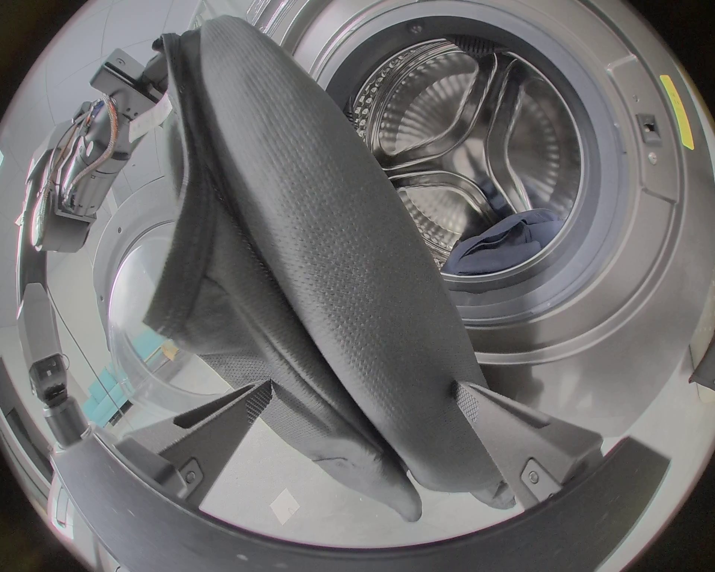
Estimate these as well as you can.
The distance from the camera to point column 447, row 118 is 28.9 cm.
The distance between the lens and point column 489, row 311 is 18.5 cm.
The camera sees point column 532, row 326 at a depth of 15.7 cm.
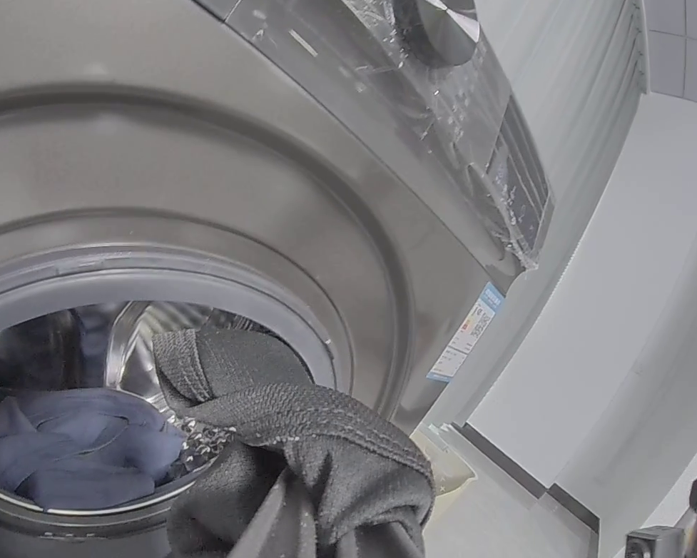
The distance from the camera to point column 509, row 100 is 24.8 cm.
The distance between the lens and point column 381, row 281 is 26.0 cm.
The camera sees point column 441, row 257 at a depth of 27.4 cm.
